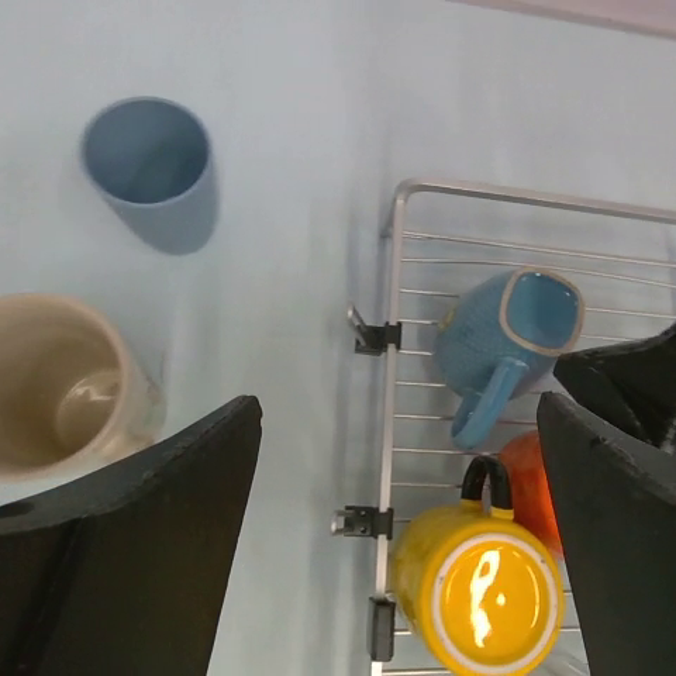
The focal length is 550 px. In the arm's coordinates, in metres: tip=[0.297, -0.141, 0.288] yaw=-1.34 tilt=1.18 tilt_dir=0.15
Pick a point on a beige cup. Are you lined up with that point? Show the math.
Beige cup: at (40, 383)
Going straight down, the gripper lands at: (329, 470)
Gap right in the image ≈ -0.183 m
Gap up in the image ≈ 0.047 m
Image right, in the arm's axes = (cos(yaw), sin(yaw)) = (cos(-1.34), sin(-1.34)) = (0.229, -0.973)
Image up, in the arm's axes = (-sin(yaw), cos(yaw)) = (0.973, 0.229)
Move = gap right · image right + gap up · image up = -0.183 · (0.229, -0.973) + 0.047 · (0.973, 0.229) = (0.004, 0.189) m
New position = tip + move = (0.297, -0.141) + (0.004, 0.189) = (0.301, 0.048) m
Length of the move = √(0.004² + 0.189²) = 0.189 m
Lined up (within 0.02 m)? 0.189 ≥ 0.02, so no
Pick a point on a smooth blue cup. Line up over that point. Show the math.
Smooth blue cup: at (151, 169)
Going straight down, the gripper lands at: (329, 470)
Gap right in the image ≈ -0.137 m
Gap up in the image ≈ 0.205 m
Image right, in the arm's axes = (cos(yaw), sin(yaw)) = (cos(-1.34), sin(-1.34)) = (0.229, -0.973)
Image up, in the arm's axes = (-sin(yaw), cos(yaw)) = (0.973, 0.229)
Move = gap right · image right + gap up · image up = -0.137 · (0.229, -0.973) + 0.205 · (0.973, 0.229) = (0.168, 0.180) m
New position = tip + move = (0.297, -0.141) + (0.168, 0.180) = (0.465, 0.039) m
Length of the move = √(0.168² + 0.180²) = 0.246 m
Already lined up (within 0.02 m)? 0.246 ≥ 0.02, so no
